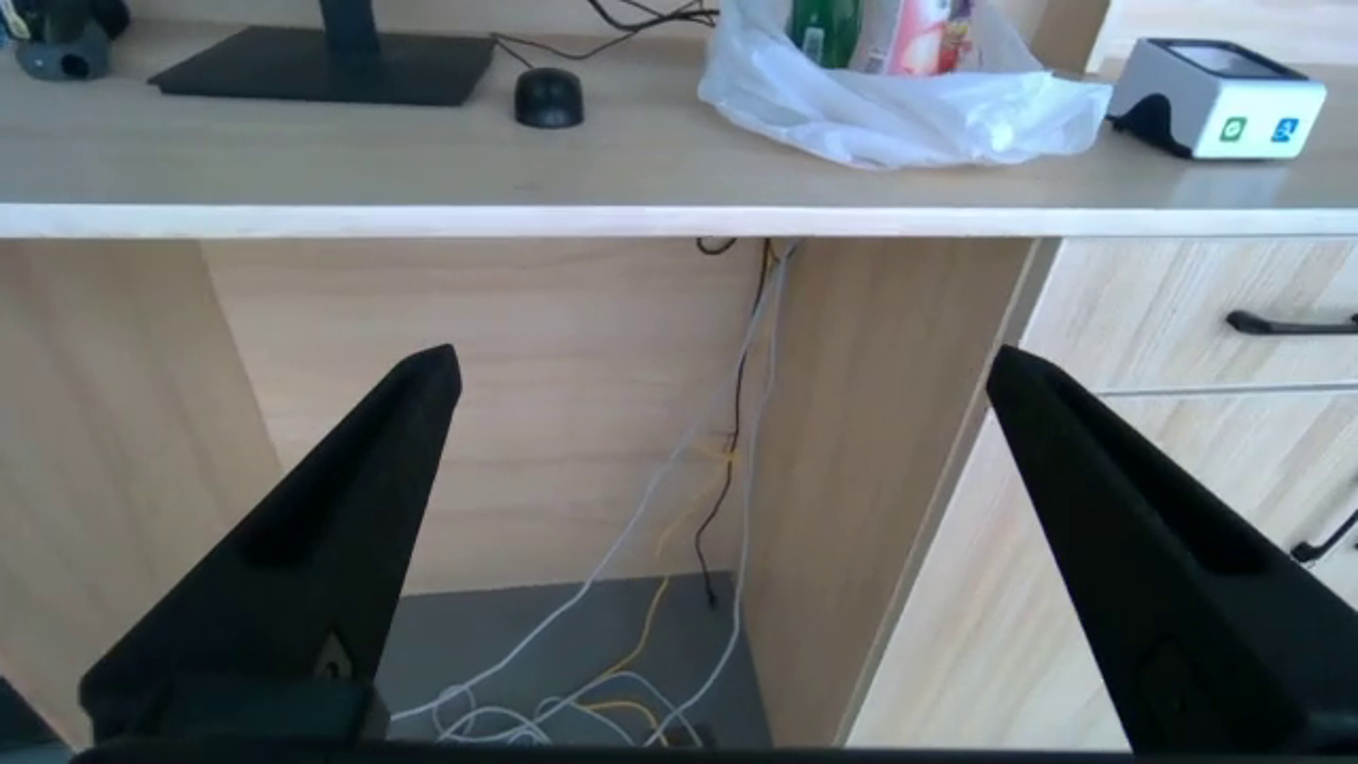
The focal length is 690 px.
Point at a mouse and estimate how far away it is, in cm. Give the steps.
Pixel: (548, 94)
Edges: (516, 98), (582, 98)
Size in the image = 582 - 516 = 66 px
Actual size: about 4.7 cm
Distance from the camera = focal length * actual size / size in the image = 690 * 4.7 / 66 = 49.1 cm
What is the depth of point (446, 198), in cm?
38.4
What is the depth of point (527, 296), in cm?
89.0
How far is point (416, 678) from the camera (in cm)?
110.4
